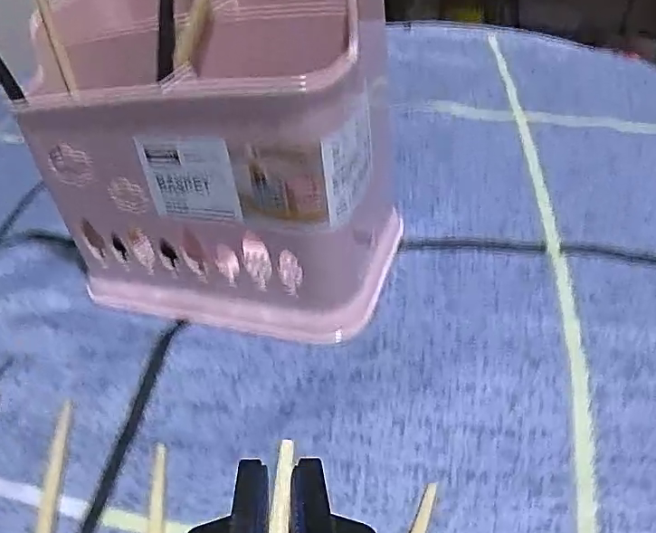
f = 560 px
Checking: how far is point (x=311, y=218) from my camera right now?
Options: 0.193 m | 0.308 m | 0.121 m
0.193 m
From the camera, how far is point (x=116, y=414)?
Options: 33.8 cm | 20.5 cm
20.5 cm
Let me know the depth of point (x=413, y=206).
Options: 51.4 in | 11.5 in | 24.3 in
11.5 in
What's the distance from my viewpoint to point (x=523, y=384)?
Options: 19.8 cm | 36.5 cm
19.8 cm
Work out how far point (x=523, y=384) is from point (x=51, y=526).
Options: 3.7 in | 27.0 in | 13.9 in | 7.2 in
7.2 in
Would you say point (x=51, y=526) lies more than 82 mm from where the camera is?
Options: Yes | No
Yes
